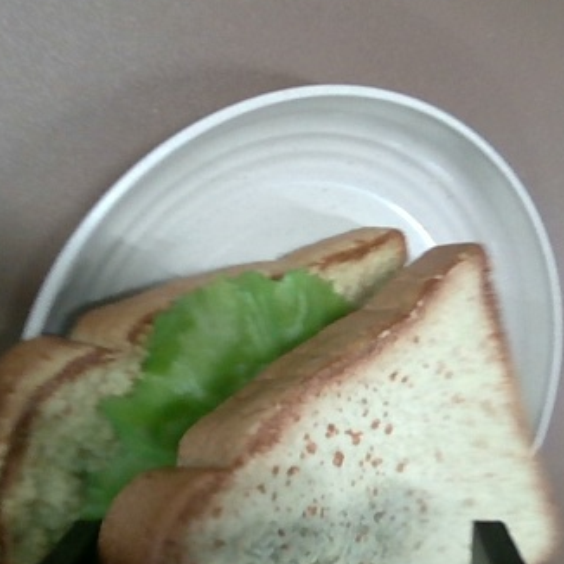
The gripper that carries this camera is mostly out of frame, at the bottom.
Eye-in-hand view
claw tip to the toast slice @ <294, 559> distance: 0.6 inches
